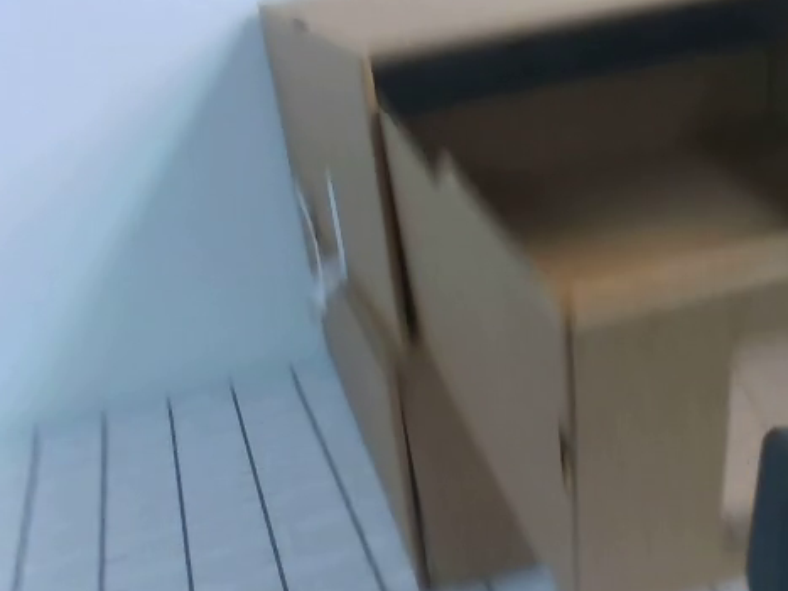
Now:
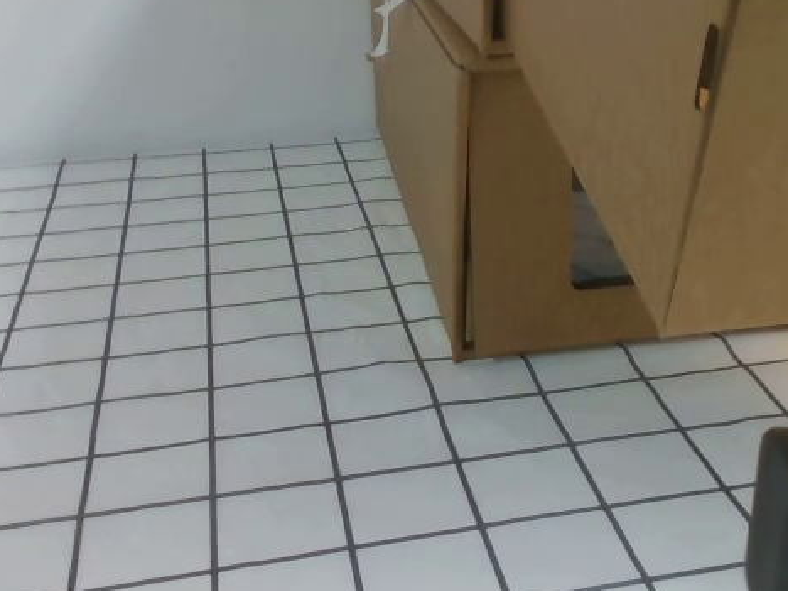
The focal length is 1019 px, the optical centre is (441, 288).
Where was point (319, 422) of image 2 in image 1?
out of view
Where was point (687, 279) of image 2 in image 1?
[589, 589]
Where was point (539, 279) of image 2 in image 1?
[487, 521]
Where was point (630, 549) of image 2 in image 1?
out of view
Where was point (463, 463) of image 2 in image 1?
out of view
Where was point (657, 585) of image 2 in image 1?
out of view
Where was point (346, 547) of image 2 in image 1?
out of view
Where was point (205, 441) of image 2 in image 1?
out of view
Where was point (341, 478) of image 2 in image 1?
out of view
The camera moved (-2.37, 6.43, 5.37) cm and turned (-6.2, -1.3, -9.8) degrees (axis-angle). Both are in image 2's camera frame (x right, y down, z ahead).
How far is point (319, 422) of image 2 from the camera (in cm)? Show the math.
Same point in image 1: out of view, so can't triangulate
Estimated depth ≈ 41.5 cm
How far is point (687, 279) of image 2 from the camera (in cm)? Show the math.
Same point in image 1: (589, 589)
Lens distortion: small
Without the rotation = (589, 589) rotated by (6.2, 1.3, 9.8) degrees = (565, 496)
Shift in y = 496 − 279 = 217 px
Pixels from centre = 496 − 288 = 208 px
Depth = (focal length × move down − pixels from centre × move ahead) / shift = (1019 × 6.43 − 208 × 5.37) / 217 = (6552.17 − 1116.96) / 217 = 5435.21 / 217 = 25.0 cm
